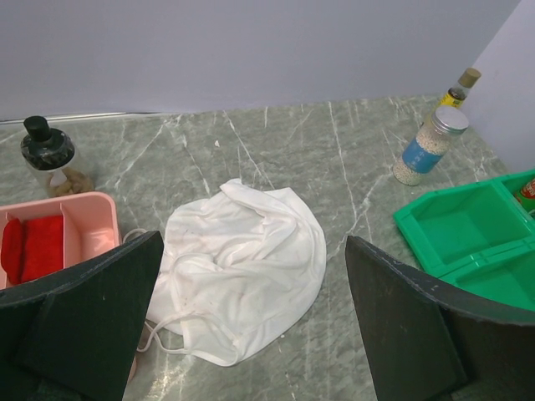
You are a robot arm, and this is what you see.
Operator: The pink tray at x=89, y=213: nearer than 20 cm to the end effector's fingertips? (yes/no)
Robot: no
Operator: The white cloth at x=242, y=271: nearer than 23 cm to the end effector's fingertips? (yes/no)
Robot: no
